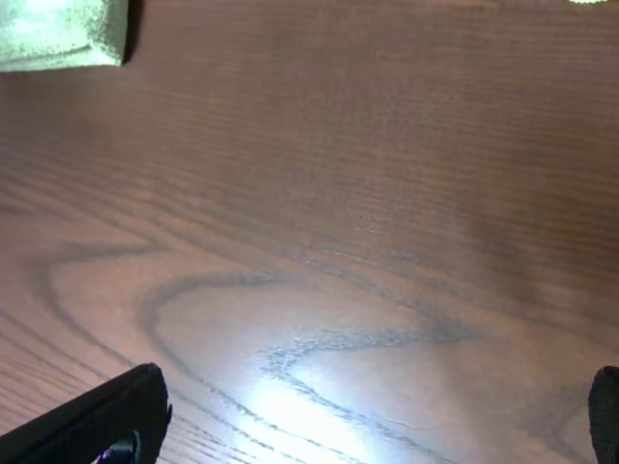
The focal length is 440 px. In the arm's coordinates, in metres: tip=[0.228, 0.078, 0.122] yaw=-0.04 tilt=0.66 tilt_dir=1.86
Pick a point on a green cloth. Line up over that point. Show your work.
Green cloth: pixel (6, 34)
Spot straight below the gripper: (437, 358)
Error right in the picture: about -0.283 m
Error up in the picture: about 0.208 m
Picture right, in the arm's axes = (cos(yaw), sin(yaw)) = (cos(-0.04), sin(-0.04)) = (0.999, -0.040)
Picture up, in the arm's axes = (-sin(yaw), cos(yaw)) = (0.040, 0.999)
Move = error right * picture right + error up * picture up = -0.283 * (0.999, -0.040) + 0.208 * (0.040, 0.999) = (-0.274, 0.219) m
Goal = tip + move = (0.228, 0.078) + (-0.274, 0.219) = (-0.046, 0.297) m
Distance to move = sqrt((-0.274)^2 + 0.219^2) = 0.351 m
Lined up already (within 0.02 m)? 0.351 >= 0.02, so no
